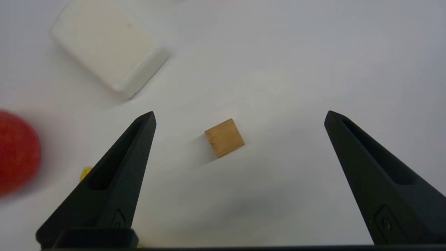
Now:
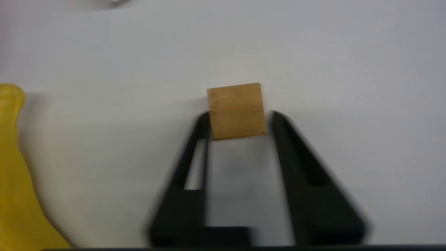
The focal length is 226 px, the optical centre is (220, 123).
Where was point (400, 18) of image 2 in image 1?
[308, 44]
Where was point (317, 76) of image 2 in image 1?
[272, 95]
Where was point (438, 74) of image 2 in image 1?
[342, 70]
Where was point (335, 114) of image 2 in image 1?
[291, 114]
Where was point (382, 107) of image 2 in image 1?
[318, 100]
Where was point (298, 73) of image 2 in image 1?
[260, 97]
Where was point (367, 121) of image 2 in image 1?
[312, 112]
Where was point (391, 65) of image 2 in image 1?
[314, 73]
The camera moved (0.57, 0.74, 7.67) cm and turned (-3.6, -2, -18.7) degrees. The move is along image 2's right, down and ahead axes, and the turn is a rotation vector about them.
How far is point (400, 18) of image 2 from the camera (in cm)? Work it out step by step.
Same point in image 1: (308, 44)
Lens distortion: small
Corrected for the turn = (308, 44) rotated by (3.6, 2, 18.7) degrees = (343, 62)
Shift in x = 343 - 400 = -57 px
Pixels from centre = 343 - 220 = 123 px
Depth = (focal length * move right - pixels from centre * move ahead) / shift = (226 * 0.57 - 123 * 7.67) / (-57) = (128.82 - 943.41) / (-57) = -814.59 / (-57) = 14.3 cm
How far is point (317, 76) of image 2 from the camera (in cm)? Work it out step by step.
Same point in image 1: (272, 95)
Lens distortion: small
Corrected for the turn = (272, 95) rotated by (3.6, 2, 18.7) degrees = (289, 100)
Shift in x = 289 - 317 = -28 px
Pixels from centre = 289 - 220 = 69 px
Depth = (focal length * move right - pixels from centre * move ahead) / shift = (226 * 0.57 - 69 * 7.67) / (-28) = (128.82 - 529.23) / (-28) = -400.41 / (-28) = 14.3 cm
